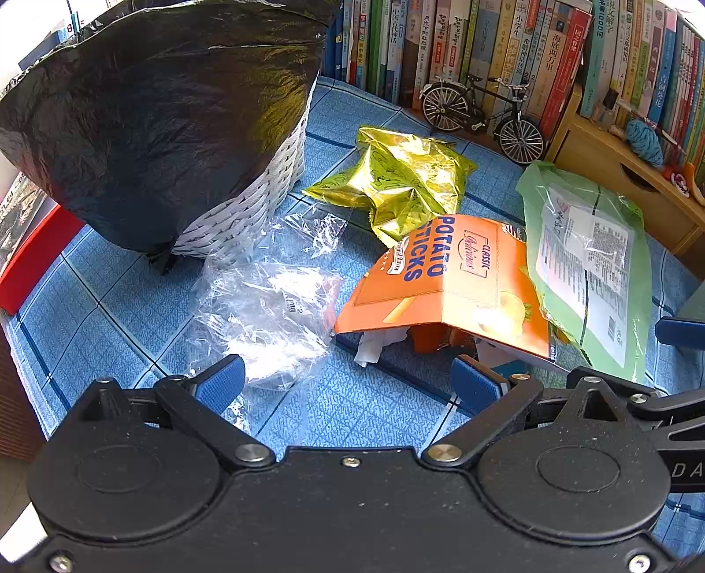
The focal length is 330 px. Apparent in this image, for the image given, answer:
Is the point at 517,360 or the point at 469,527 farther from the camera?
the point at 517,360

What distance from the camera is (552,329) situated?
0.189 metres

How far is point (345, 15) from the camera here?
340 mm

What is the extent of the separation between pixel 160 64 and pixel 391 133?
0.912ft

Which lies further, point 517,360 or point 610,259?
point 610,259

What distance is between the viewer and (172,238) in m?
0.217

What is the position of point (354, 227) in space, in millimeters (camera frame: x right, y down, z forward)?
(4, -48, 313)

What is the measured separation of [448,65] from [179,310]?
43.8 centimetres

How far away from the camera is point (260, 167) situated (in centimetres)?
20.8

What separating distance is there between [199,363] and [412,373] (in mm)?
160

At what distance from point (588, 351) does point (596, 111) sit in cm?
31.6

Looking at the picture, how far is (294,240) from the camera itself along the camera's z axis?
30.2 centimetres

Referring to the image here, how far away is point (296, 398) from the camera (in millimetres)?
231

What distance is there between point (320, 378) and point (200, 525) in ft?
0.670

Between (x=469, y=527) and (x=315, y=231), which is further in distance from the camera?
(x=315, y=231)

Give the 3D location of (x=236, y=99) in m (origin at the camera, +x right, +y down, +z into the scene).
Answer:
(-0.058, -0.091, 0.144)

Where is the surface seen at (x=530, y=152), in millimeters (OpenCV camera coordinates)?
(232, -162, 358)

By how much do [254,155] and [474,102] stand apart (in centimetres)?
31.1

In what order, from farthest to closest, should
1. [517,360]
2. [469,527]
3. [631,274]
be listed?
[631,274] > [517,360] > [469,527]

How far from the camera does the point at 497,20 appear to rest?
11.37 inches

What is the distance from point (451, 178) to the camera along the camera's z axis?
0.304 m

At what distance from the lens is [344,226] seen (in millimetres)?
313

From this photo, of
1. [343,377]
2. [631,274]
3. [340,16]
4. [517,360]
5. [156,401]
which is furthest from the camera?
[340,16]
